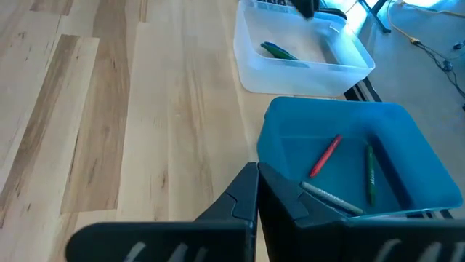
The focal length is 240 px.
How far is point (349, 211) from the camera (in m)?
0.258
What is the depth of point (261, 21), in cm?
37.3
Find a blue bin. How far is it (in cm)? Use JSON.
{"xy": [417, 188], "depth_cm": 26.8}
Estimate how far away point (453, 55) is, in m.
2.734
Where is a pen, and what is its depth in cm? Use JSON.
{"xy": [336, 140], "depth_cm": 30.9}
